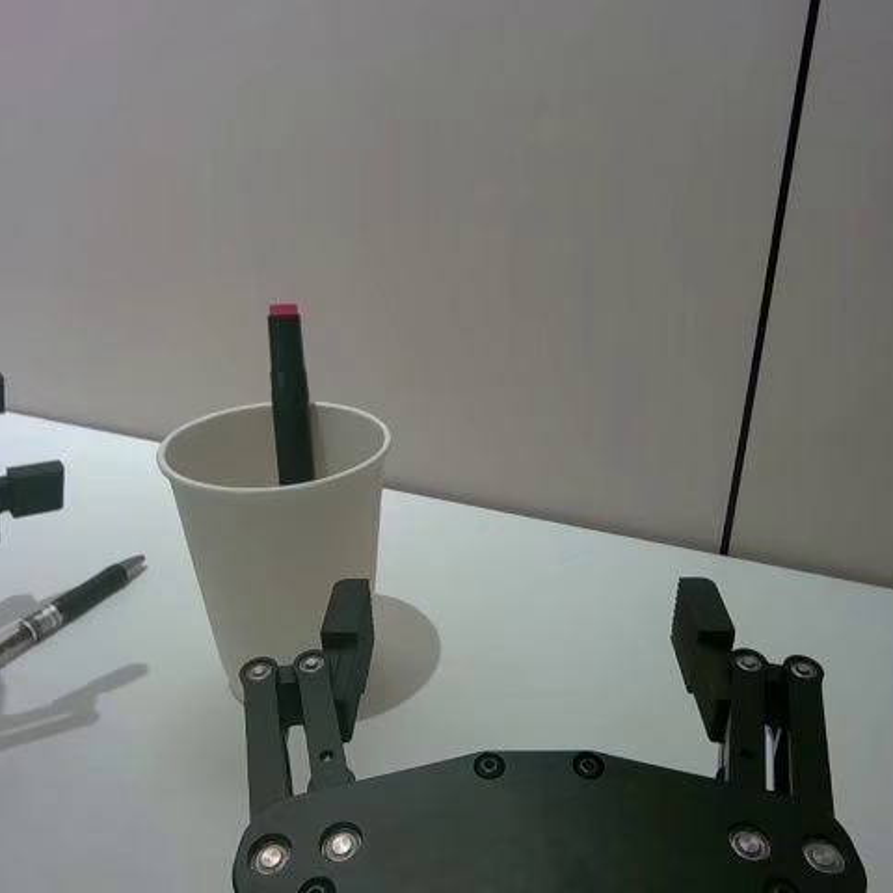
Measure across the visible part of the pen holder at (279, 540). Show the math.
Physical span ≈ 7.3 cm
Edges: (194, 566), (380, 506)
Span in the image = √((380 − 194)² + (566 − 506)²) = 195 px
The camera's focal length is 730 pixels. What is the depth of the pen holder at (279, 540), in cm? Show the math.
Distance from the camera = focal length × physical span ÷ span in the image = 730 × 7.3 ÷ 195 = 27.3 cm
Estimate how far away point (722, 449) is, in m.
0.41
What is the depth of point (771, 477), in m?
0.41
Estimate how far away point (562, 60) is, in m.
0.36
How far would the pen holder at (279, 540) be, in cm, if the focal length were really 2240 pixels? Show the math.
Distance from the camera = focal length × physical span ÷ span in the image = 2240 × 7.3 ÷ 195 = 83.9 cm
